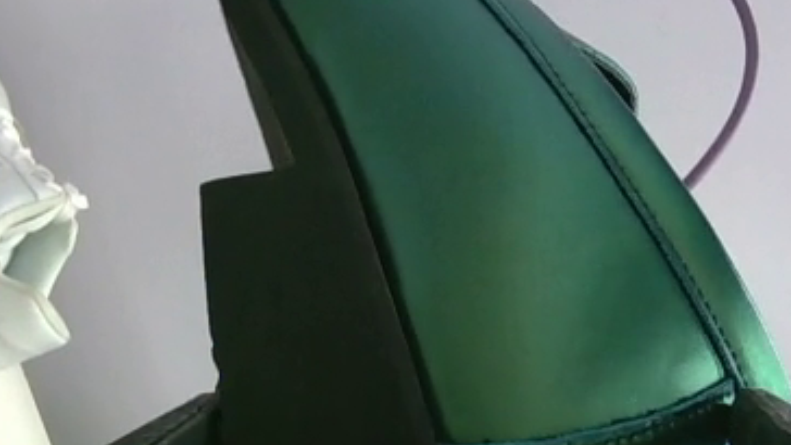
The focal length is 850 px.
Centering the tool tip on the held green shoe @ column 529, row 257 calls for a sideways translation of 0.8 centimeters to the right.
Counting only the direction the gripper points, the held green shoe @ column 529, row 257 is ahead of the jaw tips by 1.1 centimeters.
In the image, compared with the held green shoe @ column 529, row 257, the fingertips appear lower.
